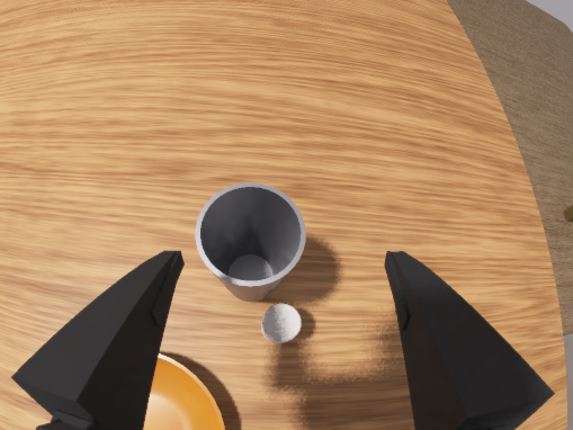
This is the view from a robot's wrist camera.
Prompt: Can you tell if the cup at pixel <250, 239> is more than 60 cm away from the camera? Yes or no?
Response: No

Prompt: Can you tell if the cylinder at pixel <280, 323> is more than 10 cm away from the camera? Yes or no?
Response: Yes

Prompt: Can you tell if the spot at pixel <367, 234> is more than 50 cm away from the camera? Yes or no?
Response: No

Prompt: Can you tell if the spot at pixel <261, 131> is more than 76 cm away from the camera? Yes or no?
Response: No

